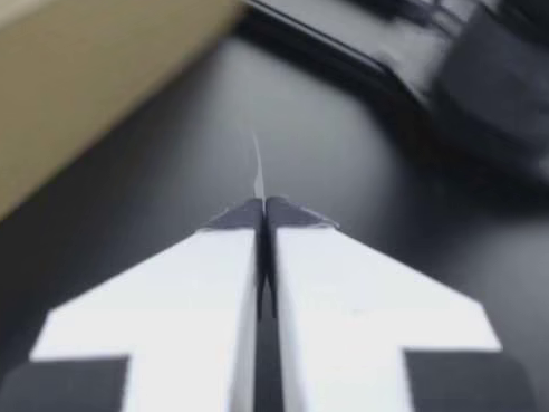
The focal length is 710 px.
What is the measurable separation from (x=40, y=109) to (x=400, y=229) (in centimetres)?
23.6

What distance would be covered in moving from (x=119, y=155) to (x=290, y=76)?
0.591 ft

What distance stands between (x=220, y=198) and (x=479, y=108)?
235 mm

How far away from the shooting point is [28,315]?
13.02 inches

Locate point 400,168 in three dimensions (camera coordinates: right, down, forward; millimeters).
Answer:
(90, -27, 513)

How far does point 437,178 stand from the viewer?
0.52 m

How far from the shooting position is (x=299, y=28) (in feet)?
1.91

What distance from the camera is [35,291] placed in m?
0.34

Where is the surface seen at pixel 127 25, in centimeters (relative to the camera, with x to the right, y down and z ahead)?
(-8.1, -10.0, 39.1)

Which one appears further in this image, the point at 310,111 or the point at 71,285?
the point at 310,111

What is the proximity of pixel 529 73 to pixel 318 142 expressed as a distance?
164 millimetres

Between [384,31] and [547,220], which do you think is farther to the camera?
[384,31]

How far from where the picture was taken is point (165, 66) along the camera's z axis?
48.1 cm

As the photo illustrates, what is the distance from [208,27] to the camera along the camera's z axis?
527 mm

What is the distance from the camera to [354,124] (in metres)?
0.54

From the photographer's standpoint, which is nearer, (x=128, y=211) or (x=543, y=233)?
(x=128, y=211)

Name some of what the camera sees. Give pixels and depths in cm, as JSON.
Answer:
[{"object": "box", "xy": [9, 60], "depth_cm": 29.5}]

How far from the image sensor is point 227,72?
530 mm
